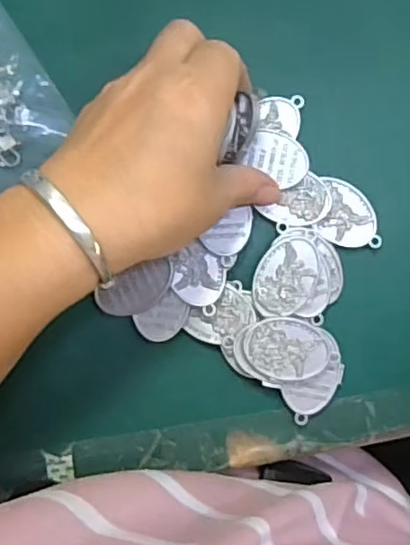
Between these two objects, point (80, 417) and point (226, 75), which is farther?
point (80, 417)

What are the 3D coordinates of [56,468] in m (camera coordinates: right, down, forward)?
(-0.072, 0.094, 0.309)

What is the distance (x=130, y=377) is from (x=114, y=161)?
0.12m

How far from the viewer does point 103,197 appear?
0.22 metres

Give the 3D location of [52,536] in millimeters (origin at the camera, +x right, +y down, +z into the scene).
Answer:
(-52, 90, 221)

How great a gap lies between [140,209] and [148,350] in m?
0.10

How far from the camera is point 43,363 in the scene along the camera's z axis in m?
0.31

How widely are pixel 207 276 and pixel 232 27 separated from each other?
0.13 meters

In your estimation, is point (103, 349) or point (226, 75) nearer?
point (226, 75)

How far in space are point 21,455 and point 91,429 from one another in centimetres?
3.5

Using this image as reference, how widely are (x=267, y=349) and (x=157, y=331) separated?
54mm

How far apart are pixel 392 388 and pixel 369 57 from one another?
17.2 cm

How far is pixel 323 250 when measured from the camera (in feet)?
1.00

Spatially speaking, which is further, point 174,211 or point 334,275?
point 334,275

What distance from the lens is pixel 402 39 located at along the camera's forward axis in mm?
311

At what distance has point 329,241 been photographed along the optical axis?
30.8 cm

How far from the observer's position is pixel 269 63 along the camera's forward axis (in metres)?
0.32

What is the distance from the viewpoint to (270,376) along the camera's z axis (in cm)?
29.9

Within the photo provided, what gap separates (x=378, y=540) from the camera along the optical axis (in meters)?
0.30

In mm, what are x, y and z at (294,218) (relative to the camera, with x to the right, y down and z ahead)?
(45, -28, 309)

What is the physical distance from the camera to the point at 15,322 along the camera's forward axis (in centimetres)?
22.5
